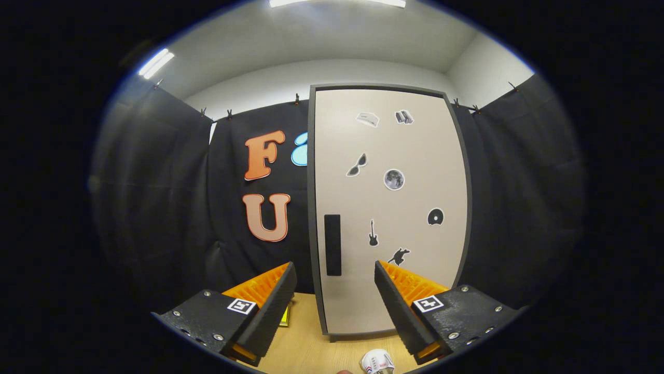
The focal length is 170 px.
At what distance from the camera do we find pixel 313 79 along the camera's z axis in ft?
4.07

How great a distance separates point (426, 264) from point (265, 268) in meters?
0.85

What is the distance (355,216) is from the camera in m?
0.32

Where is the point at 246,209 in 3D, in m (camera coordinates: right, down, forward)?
(-0.508, 0.098, 0.861)

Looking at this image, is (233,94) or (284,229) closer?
(284,229)

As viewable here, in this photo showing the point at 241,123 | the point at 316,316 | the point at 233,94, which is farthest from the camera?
the point at 233,94

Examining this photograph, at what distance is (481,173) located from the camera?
0.79 meters

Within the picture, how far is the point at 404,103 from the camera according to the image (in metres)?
0.33

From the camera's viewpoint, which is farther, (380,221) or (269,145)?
(269,145)

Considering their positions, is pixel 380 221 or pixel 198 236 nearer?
pixel 380 221

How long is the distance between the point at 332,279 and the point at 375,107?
44.1cm

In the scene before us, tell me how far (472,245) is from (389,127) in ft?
3.30

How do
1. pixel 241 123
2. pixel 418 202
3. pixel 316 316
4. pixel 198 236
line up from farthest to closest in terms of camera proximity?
pixel 241 123, pixel 198 236, pixel 316 316, pixel 418 202

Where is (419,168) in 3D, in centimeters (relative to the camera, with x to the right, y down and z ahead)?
(17.4, -6.2, 32.2)

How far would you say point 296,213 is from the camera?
2.727 ft

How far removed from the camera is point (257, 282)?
98mm

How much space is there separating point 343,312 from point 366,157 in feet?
1.35

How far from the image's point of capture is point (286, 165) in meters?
0.87

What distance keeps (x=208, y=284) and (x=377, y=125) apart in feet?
3.87

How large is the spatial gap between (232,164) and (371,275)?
101.7cm

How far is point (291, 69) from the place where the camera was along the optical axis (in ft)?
4.13

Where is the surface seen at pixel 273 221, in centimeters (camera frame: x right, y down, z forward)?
(-33.5, 16.7, 84.2)

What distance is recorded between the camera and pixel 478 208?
77.7 cm
